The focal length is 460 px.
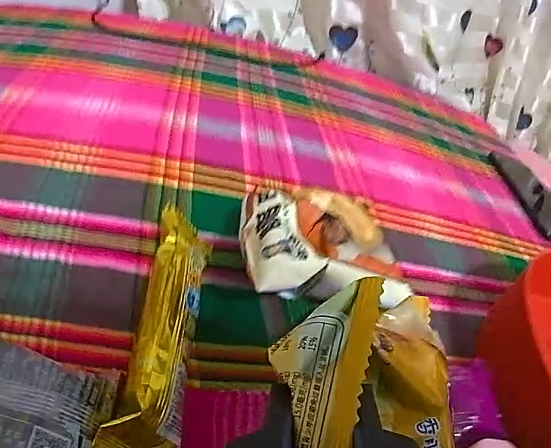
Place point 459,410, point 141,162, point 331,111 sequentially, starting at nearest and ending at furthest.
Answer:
1. point 459,410
2. point 141,162
3. point 331,111

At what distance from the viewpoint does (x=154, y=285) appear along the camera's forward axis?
195 millimetres

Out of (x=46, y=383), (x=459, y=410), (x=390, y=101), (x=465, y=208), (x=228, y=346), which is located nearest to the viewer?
(x=46, y=383)

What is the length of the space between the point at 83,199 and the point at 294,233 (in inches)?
5.01

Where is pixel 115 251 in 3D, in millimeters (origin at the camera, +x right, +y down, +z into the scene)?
(-83, 12, 225)

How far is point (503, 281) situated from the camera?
32.7 cm

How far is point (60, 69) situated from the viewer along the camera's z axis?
35.8cm

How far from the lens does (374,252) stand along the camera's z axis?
0.711ft

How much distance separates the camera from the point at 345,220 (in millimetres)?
220

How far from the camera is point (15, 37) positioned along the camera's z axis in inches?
15.30

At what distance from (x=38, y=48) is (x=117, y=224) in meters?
0.27

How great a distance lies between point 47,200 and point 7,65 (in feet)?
0.66

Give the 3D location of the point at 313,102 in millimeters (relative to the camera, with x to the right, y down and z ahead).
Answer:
(38, -126, 460)

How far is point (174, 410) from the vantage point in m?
0.15

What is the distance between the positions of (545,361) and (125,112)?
32.3cm

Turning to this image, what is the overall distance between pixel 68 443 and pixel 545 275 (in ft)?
1.03

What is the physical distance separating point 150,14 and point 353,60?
0.31 m

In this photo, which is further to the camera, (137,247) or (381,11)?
(381,11)

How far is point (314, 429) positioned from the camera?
100 mm

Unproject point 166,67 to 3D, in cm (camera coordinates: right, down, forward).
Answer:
(-10.6, -15.3, 41.6)

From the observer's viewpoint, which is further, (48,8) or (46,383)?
(48,8)

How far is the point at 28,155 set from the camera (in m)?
0.26

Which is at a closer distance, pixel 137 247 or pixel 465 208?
pixel 137 247
